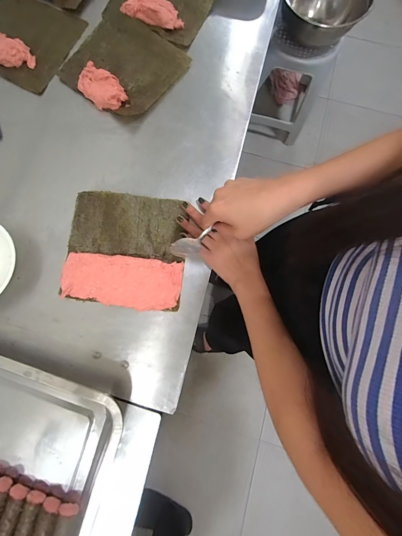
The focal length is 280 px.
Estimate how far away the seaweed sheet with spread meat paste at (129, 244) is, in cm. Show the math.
Edges: (61, 271), (183, 270)
Real size: about 20.3 cm
Size in the image = sqrt((183 - 61)^2 + (271 - 270)^2) = 122 px
Depth = focal length * real size / size in the image = 280 * 20.3 / 122 = 46.6 cm
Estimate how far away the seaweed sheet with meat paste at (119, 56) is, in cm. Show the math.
Edges: (84, 41), (165, 94)
Real size: about 18.4 cm
Size in the image = sqrt((165 - 84)^2 + (94 - 41)^2) = 97 px
Depth = focal length * real size / size in the image = 280 * 18.4 / 97 = 53.1 cm
